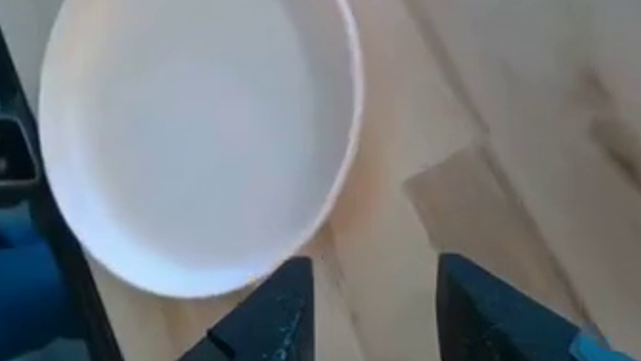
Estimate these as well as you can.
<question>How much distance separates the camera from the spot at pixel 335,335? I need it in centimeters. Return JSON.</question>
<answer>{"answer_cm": 28.1}</answer>
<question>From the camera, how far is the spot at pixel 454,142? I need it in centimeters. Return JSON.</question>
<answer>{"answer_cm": 25.8}</answer>
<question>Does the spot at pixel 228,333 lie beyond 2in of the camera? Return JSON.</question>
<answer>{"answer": true}</answer>
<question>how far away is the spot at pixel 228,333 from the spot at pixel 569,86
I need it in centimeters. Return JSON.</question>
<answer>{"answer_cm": 20.3}</answer>
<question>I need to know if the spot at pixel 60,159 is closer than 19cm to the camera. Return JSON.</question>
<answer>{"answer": false}</answer>
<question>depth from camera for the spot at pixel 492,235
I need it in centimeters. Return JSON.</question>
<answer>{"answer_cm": 25.1}</answer>
